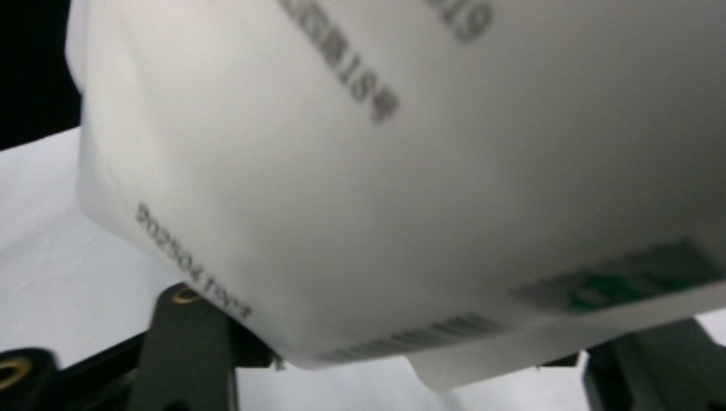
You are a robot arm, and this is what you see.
From this vantage point, how far off is the point at (363, 394)? (in inches) No need to be exact. Return JSON.
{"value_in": 5}
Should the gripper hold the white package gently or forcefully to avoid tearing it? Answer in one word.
Gently
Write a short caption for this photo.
White printed package close to a gripper
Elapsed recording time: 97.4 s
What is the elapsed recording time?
97.4 seconds
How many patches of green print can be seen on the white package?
There is one patch of green print.
